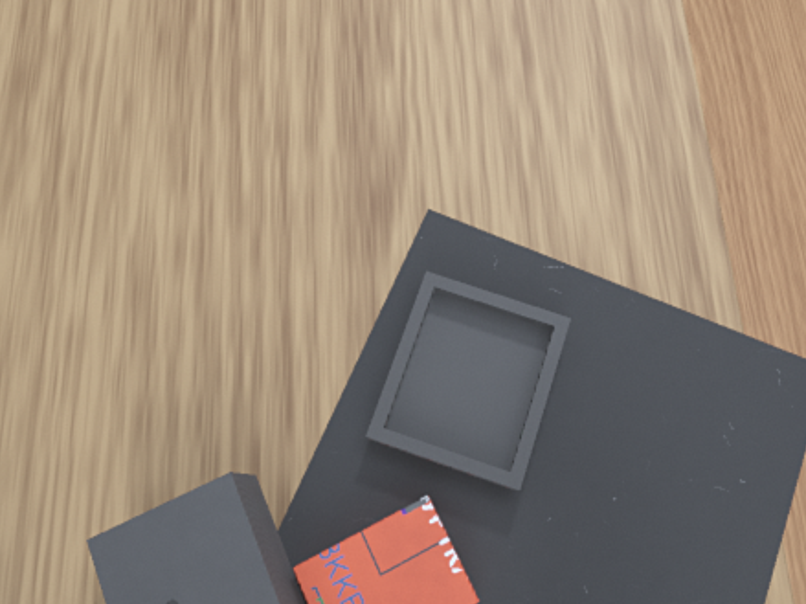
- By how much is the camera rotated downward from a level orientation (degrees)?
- 75°
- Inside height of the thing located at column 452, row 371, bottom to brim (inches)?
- 0.5 inches
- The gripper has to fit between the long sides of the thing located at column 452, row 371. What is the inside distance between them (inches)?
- 3.4 inches
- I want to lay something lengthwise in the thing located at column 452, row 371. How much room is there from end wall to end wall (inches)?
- 3.9 inches
